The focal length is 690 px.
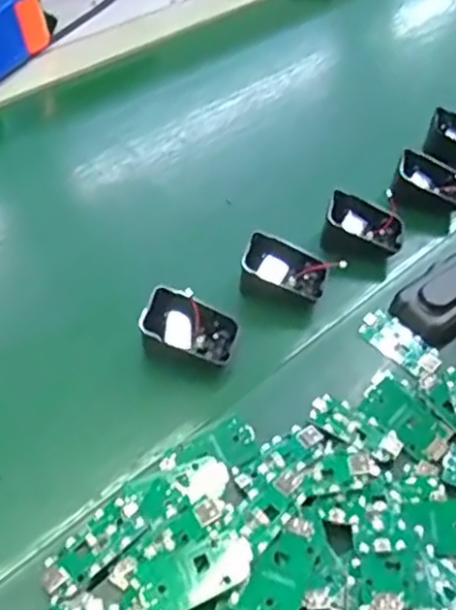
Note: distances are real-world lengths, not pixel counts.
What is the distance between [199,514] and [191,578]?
36mm

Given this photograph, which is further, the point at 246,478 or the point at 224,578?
the point at 246,478

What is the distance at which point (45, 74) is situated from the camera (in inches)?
29.28

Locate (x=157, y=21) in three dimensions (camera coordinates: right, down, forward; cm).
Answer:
(-8.6, -34.4, 81.8)

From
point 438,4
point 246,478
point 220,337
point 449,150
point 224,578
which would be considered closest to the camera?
point 224,578

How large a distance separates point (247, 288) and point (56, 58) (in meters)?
0.394

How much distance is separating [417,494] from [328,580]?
0.294 ft

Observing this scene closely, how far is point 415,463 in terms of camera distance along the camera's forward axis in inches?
18.50

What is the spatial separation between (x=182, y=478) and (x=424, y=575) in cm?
15.5

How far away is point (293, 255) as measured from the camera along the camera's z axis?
553 mm

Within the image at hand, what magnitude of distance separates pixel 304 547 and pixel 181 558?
71mm

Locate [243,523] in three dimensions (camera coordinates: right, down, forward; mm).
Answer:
(9, 129, 423)

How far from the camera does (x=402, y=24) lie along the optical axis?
1.059m

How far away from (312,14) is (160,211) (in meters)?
0.432

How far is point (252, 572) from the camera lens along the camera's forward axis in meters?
0.399

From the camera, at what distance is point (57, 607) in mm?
402

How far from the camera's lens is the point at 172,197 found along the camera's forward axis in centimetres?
67.0

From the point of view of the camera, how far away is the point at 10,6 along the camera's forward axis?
2.220 ft

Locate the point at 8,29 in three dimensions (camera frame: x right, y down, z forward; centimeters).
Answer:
(-22.3, -27.9, 68.5)

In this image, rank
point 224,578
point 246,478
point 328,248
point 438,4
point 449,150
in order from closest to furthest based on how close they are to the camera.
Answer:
point 224,578 → point 246,478 → point 328,248 → point 449,150 → point 438,4

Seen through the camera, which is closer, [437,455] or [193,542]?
[193,542]

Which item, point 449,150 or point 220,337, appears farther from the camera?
point 449,150

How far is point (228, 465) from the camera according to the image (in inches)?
18.05
